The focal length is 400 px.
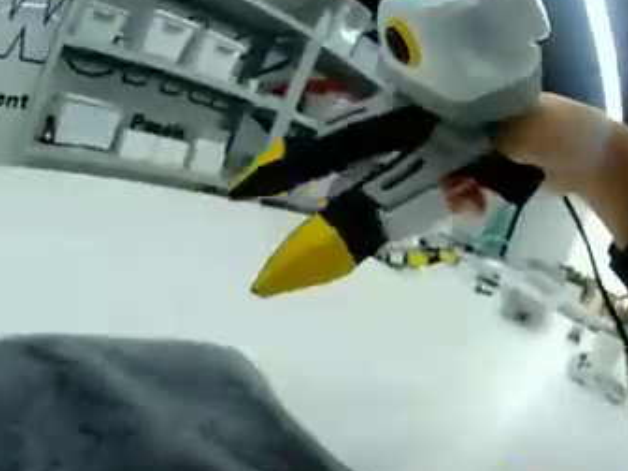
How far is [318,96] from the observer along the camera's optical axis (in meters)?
2.86

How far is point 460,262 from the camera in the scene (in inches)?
48.69

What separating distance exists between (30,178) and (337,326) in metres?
0.74

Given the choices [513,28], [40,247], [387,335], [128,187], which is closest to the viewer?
[513,28]

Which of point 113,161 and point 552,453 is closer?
point 552,453

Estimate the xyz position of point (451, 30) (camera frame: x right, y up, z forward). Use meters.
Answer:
(0.059, 0.097, 0.158)

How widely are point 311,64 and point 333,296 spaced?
7.147ft

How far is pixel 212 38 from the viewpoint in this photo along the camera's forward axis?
1.93 metres

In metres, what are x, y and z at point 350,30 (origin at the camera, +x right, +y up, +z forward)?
(0.216, 1.472, 2.560)

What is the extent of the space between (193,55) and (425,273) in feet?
5.57

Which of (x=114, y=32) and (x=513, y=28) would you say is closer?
(x=513, y=28)

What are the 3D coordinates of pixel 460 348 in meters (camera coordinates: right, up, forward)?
(0.208, -0.156, 0.519)

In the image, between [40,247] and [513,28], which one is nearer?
[513,28]

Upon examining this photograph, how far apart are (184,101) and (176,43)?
717mm

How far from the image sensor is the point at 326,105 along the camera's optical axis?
279.0cm

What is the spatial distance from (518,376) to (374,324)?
0.22 m

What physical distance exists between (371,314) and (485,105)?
0.40m

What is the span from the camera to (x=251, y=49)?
2.65m

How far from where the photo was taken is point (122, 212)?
0.66 meters

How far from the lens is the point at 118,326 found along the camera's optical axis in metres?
0.29

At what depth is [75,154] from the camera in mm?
1807

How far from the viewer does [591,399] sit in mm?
481

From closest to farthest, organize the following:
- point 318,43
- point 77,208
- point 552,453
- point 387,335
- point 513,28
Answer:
point 513,28
point 552,453
point 387,335
point 77,208
point 318,43
